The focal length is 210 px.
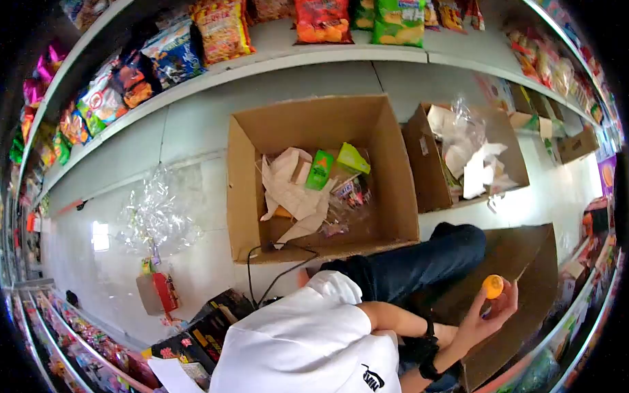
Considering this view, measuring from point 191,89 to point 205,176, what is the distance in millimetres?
631

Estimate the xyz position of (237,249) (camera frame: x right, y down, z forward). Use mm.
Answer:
(-212, 146, 539)

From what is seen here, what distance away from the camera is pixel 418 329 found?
33.7 centimetres

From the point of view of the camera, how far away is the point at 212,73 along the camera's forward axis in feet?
1.58

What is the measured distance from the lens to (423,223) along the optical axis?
2.955 feet

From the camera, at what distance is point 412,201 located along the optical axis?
522 millimetres

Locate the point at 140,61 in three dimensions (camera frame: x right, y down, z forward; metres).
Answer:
(-0.501, -0.397, 0.351)

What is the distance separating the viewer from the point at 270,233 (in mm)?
882

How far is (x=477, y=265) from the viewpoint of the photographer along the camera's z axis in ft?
1.36

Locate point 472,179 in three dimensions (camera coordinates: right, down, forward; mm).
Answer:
(541, -59, 567)

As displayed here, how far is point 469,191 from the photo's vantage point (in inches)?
22.32

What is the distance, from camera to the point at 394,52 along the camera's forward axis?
18.02 inches

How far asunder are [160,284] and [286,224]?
0.79m

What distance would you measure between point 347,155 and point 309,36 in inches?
21.72

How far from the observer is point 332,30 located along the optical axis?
40.5 centimetres
